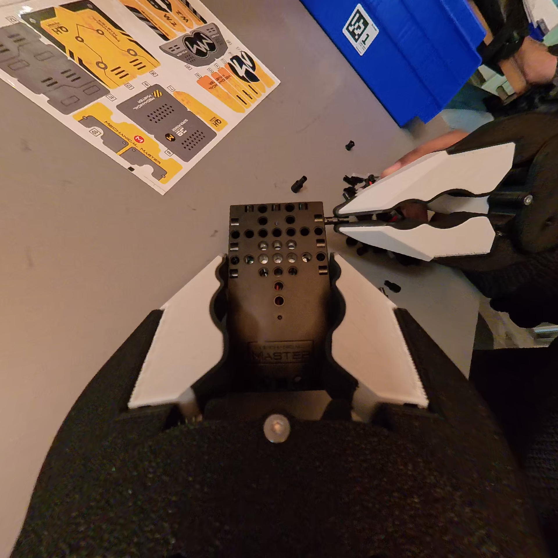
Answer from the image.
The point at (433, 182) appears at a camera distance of 131 mm.
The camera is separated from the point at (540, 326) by 2150 mm.
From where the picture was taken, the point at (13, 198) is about 111 mm away.
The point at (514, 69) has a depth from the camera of 1087 mm.
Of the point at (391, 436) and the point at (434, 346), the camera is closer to the point at (391, 436).
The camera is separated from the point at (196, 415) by 67 mm.
